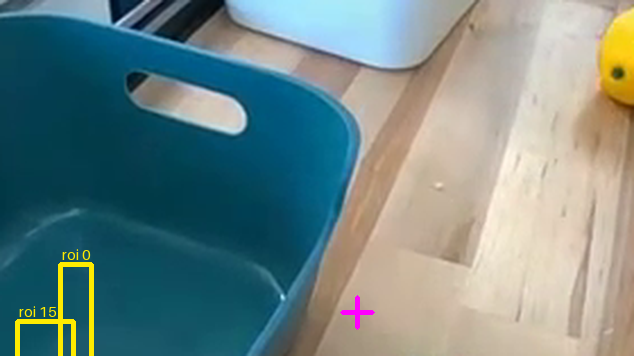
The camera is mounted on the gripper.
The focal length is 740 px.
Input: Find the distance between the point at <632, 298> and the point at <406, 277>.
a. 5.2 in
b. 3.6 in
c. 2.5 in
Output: b
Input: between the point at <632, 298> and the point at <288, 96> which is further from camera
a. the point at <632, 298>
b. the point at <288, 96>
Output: a
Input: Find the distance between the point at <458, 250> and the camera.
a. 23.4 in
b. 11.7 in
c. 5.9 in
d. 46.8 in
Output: b
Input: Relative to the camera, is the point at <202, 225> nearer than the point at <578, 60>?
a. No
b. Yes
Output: b
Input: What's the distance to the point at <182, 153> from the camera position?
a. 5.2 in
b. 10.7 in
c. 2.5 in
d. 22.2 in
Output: b
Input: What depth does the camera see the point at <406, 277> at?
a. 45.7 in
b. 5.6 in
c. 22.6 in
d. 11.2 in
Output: d
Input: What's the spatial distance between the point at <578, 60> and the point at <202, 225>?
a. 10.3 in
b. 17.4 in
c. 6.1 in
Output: a
